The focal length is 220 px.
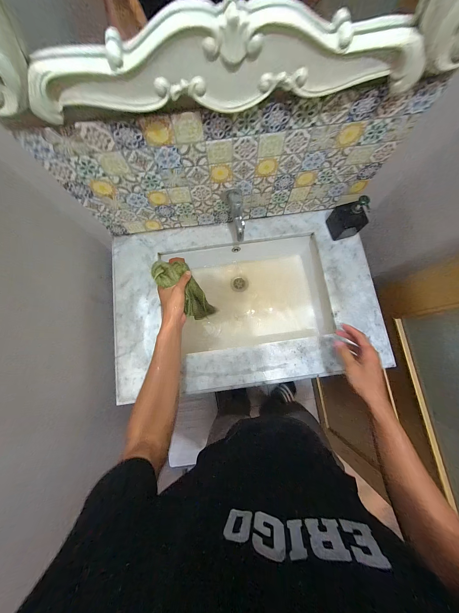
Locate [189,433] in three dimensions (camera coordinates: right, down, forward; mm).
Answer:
(-163, 511, 875)

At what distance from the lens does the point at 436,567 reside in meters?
0.282

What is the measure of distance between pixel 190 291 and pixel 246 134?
1.046 feet

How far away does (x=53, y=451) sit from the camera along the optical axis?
0.416m

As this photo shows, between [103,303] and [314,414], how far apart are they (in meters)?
1.261

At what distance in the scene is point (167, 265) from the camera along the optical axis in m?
0.484

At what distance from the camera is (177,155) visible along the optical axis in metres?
0.403

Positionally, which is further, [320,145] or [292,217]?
[292,217]

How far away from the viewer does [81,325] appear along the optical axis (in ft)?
1.765

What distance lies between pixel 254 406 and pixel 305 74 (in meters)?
1.342

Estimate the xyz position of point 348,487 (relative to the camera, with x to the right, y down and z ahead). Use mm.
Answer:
(246, 374, 449)

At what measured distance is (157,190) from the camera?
0.481 metres

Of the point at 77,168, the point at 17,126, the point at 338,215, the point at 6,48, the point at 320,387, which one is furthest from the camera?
the point at 320,387

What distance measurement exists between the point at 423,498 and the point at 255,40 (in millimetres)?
637

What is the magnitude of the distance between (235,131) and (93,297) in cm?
50.9

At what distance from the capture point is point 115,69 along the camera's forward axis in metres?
0.261

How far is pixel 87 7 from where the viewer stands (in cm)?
53.9

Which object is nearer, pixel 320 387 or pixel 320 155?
pixel 320 155

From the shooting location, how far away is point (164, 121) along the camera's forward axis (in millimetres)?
340

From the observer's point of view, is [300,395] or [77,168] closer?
[77,168]

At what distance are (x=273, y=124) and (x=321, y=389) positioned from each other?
1.247 metres

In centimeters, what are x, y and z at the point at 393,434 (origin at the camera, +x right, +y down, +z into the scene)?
(26.7, 20.8, 35.3)

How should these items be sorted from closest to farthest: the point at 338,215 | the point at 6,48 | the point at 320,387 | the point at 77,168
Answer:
the point at 6,48 → the point at 77,168 → the point at 338,215 → the point at 320,387
